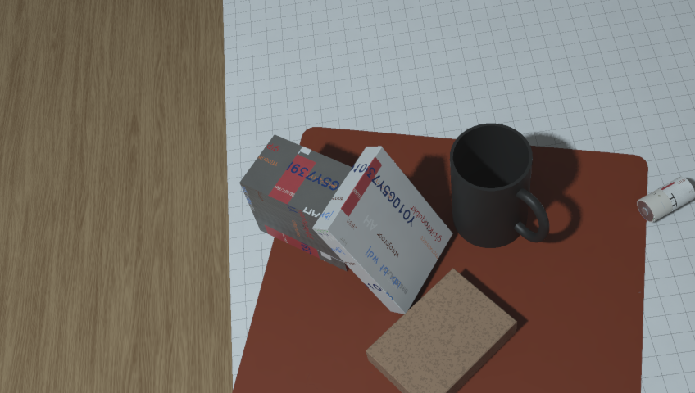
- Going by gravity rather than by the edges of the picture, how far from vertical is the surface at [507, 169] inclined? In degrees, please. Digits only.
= 0
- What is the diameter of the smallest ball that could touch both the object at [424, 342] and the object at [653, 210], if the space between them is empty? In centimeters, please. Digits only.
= 17.8
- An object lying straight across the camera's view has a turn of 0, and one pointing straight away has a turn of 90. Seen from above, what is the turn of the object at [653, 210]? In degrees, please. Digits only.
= 28
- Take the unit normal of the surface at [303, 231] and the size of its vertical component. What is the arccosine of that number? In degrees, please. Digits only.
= 90
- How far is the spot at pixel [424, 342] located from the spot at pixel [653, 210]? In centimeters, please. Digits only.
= 26.3
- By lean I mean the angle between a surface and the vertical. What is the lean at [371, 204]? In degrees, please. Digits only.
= 33
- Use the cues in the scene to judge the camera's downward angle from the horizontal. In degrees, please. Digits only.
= 58
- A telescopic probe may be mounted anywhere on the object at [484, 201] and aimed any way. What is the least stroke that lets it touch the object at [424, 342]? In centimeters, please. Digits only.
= 4.4
